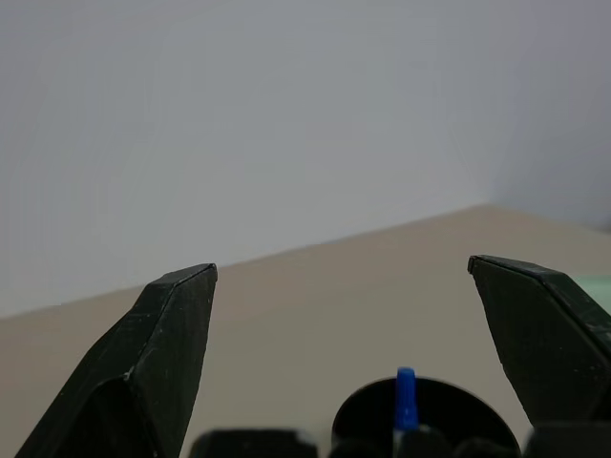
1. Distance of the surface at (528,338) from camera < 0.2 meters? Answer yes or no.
Yes
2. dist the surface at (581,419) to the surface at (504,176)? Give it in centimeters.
Looks like 87.4 centimeters.
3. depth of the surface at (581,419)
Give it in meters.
It's 0.065 meters away.
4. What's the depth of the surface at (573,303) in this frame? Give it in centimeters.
6.9 centimeters from the camera.
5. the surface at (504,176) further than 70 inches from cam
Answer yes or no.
No
